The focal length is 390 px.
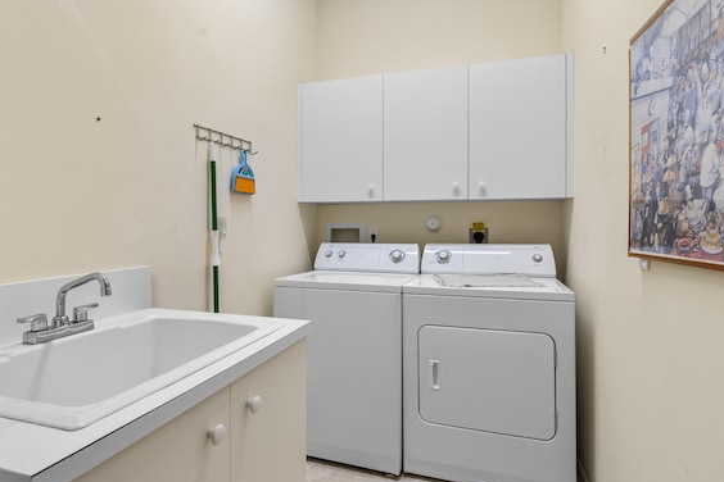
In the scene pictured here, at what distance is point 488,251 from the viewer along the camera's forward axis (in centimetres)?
218

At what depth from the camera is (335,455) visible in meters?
1.93

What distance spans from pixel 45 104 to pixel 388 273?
5.49 ft

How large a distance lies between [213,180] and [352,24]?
1.68m

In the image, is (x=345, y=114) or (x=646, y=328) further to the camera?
(x=345, y=114)

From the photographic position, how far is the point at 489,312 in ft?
5.63

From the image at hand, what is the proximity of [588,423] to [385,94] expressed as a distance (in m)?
1.93

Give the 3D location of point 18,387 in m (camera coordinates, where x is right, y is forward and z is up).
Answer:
(-0.75, 0.86, -0.32)

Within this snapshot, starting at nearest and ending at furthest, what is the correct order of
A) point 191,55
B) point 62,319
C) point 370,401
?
point 62,319 < point 191,55 < point 370,401

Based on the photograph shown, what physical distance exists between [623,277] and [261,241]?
1.56m

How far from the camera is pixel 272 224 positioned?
83.5 inches

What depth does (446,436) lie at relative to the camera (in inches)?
69.9

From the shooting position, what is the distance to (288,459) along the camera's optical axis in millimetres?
1054

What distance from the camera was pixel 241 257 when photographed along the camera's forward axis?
1857mm

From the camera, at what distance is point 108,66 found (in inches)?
47.5

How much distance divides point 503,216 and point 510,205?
7 cm

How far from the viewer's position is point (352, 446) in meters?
1.89

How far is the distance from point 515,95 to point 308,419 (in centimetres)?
199

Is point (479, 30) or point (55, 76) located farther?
point (479, 30)

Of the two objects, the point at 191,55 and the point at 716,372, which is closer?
the point at 716,372

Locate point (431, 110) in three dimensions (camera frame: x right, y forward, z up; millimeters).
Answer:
(394, 2180, 737)

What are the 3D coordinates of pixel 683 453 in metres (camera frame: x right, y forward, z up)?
(0.73, 0.91, -0.48)

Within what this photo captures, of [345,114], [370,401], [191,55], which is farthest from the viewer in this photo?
[345,114]
